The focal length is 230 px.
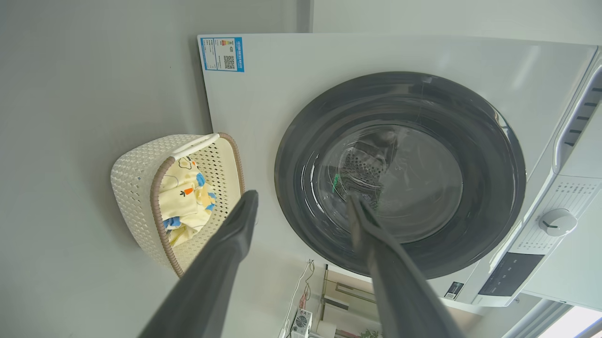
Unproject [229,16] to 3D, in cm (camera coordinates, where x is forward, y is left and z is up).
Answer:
(61.6, 18.8, 39.7)

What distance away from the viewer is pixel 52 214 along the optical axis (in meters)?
0.320

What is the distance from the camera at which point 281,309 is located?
5.509 ft

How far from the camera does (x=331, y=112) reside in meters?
0.439

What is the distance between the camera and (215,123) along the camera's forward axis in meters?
0.567

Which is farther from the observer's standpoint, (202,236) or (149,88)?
(202,236)

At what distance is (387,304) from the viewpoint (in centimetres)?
6.4

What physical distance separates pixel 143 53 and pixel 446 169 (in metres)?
0.607

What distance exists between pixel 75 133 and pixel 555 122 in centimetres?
73.1

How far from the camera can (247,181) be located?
0.620m

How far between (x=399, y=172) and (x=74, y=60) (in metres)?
0.595

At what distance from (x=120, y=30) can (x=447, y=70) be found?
534 mm

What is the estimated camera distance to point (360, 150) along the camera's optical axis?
513mm

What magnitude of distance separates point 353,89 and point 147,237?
437 mm

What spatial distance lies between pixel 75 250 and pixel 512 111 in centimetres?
73.0

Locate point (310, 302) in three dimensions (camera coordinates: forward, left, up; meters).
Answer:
(2.834, -0.129, -1.704)

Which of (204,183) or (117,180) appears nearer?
(117,180)

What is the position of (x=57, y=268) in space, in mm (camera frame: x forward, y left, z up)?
(335, 367, -159)

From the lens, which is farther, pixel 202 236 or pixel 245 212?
pixel 202 236

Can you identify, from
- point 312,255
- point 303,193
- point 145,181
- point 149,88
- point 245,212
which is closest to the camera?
point 245,212

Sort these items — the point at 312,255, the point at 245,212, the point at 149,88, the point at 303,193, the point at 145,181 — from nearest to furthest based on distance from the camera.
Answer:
1. the point at 245,212
2. the point at 145,181
3. the point at 149,88
4. the point at 303,193
5. the point at 312,255

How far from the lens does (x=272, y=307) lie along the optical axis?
143.7 centimetres

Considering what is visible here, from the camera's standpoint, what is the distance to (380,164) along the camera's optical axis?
51.6 cm
